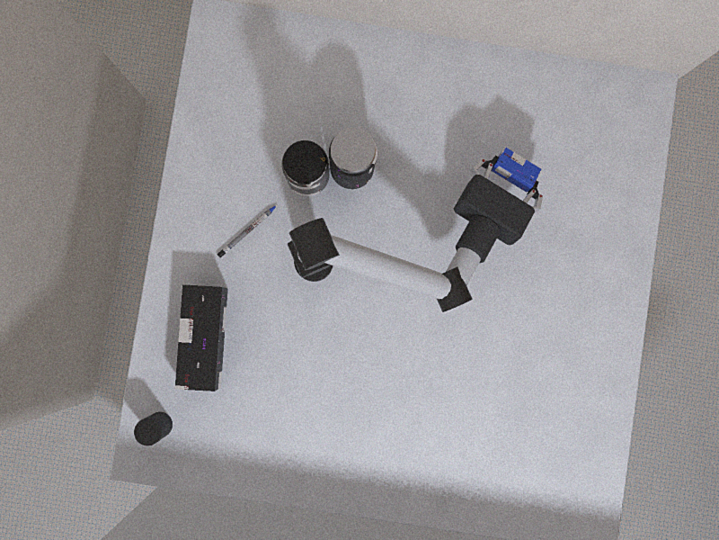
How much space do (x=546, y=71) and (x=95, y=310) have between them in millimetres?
1425

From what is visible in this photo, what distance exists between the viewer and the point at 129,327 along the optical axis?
7.508 ft

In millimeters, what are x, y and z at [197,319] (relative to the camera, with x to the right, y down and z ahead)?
(-280, 85, 1301)

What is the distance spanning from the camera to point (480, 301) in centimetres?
138.4

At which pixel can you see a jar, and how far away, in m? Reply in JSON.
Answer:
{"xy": [306, 167], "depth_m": 1.271}

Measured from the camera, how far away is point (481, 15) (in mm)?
1298

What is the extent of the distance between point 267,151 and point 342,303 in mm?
313

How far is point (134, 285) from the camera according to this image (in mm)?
2296

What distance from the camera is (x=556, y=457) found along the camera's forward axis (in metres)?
1.370

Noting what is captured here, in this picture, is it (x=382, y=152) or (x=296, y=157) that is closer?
(x=296, y=157)

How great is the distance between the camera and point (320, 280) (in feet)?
4.480

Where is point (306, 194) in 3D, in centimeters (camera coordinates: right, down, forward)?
(-9.6, -13.6, 136.9)

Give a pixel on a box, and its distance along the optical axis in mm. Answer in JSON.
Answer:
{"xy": [201, 337], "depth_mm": 1299}

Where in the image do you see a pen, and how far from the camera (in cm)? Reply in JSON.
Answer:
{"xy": [245, 231], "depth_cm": 137.2}

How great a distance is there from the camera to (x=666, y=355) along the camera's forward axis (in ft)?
7.620

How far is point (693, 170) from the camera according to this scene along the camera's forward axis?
2.360m

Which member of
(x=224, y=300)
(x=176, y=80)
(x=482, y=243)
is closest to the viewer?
(x=482, y=243)

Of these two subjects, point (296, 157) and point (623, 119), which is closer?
point (296, 157)

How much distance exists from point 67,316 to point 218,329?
2.719ft

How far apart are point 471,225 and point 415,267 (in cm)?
14.8
